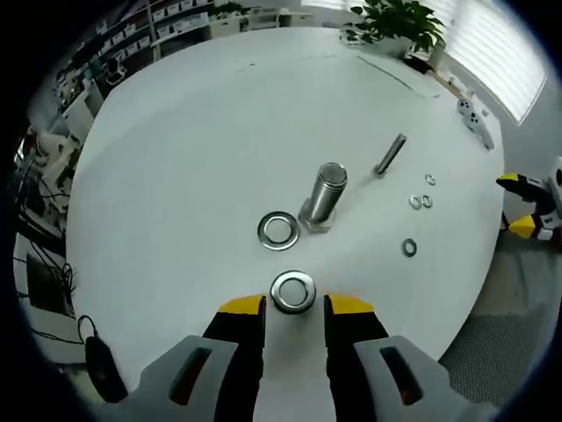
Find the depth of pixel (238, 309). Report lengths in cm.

8.2 cm

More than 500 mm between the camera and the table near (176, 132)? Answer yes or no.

no

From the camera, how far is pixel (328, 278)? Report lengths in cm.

15.0 cm

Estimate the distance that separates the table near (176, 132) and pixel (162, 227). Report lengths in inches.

6.0 in

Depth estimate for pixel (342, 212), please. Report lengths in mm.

175 mm

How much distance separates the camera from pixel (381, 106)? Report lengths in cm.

26.4 cm

